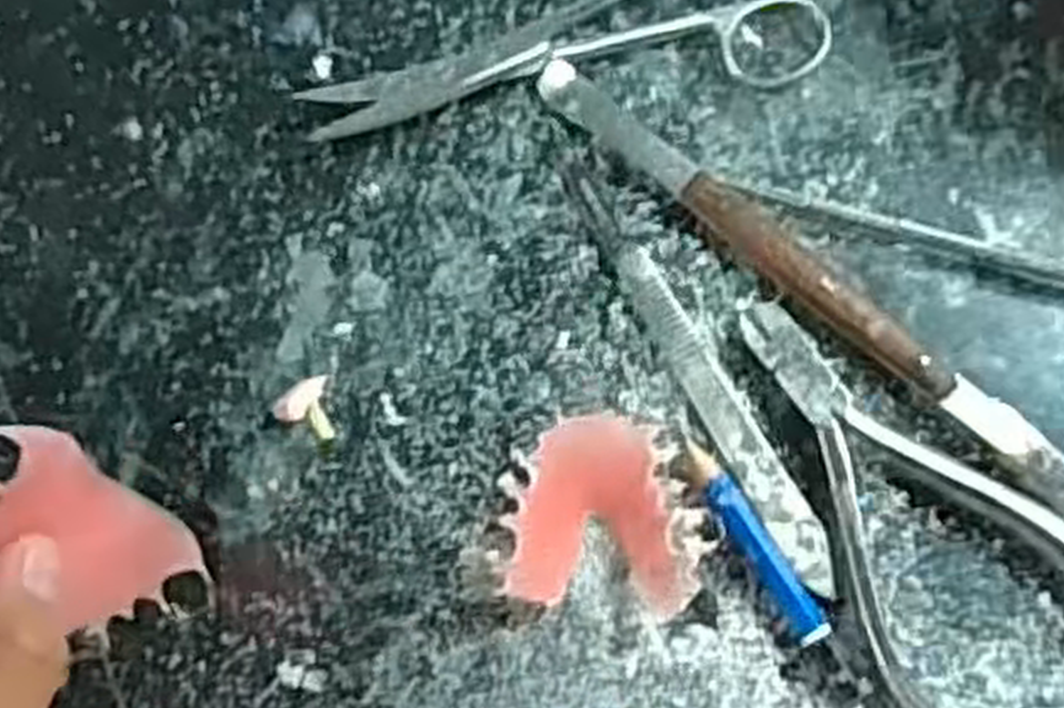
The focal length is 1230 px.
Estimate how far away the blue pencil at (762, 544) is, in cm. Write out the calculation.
Edges: (684, 446), (820, 642)
True size across the view ≈ 5.9 cm
Size in the image = sqrt((820 - 684)^2 + (642 - 446)^2) = 239 px
Distance = focal length * true size / size in the image = 1230 * 5.9 / 239 = 30.4 cm
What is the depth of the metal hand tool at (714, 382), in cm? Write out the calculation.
Edges: (565, 160), (837, 596)
True size across the view ≈ 13.1 cm
Size in the image = sqrt((837 - 565)^2 + (596 - 160)^2) = 514 px
Distance = focal length * true size / size in the image = 1230 * 13.1 / 514 = 31.3 cm
